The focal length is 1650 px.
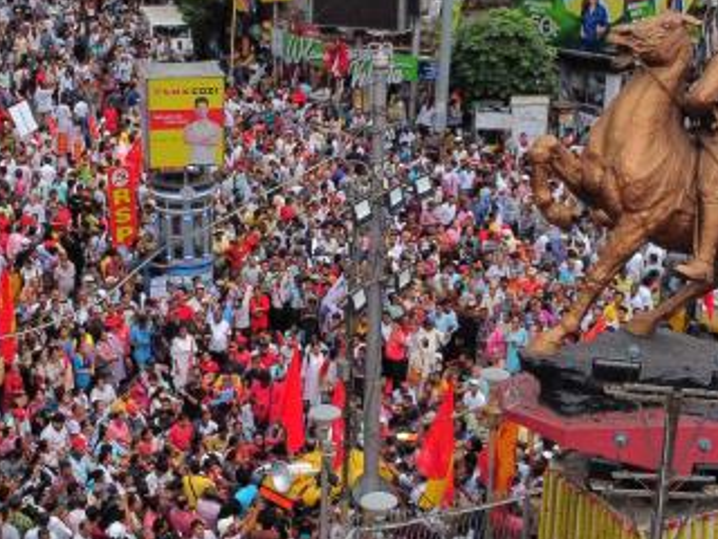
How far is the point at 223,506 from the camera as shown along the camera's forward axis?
49.7ft

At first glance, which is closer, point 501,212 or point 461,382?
point 461,382

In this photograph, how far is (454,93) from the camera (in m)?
34.8

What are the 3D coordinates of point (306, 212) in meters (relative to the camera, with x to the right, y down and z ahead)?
(-0.80, -0.87, 24.89)

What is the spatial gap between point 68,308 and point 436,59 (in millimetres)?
16632

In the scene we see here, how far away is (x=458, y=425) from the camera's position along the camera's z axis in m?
17.4

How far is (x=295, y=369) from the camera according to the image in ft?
54.6

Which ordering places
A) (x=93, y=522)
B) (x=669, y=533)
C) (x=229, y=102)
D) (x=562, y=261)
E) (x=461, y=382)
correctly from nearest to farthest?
(x=669, y=533) < (x=93, y=522) < (x=461, y=382) < (x=562, y=261) < (x=229, y=102)

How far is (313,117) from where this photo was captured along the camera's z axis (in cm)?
3169

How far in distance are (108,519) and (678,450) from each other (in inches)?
201

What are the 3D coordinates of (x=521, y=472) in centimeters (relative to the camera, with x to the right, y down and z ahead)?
(161, 200, 1633)

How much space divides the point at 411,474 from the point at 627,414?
4461 mm

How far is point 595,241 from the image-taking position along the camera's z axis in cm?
2446

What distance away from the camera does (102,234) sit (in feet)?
77.8

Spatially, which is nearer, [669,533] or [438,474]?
[669,533]

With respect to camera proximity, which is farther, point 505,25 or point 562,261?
point 505,25

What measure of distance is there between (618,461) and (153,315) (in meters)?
9.03

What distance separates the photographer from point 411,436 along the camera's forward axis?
1702 centimetres

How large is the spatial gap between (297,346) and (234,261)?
479 cm

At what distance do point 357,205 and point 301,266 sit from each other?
6381mm

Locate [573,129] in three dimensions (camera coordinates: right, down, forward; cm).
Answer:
(428, -280, 3295)

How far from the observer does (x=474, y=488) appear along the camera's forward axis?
53.3ft

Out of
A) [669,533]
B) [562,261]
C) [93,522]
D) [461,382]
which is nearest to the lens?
[669,533]
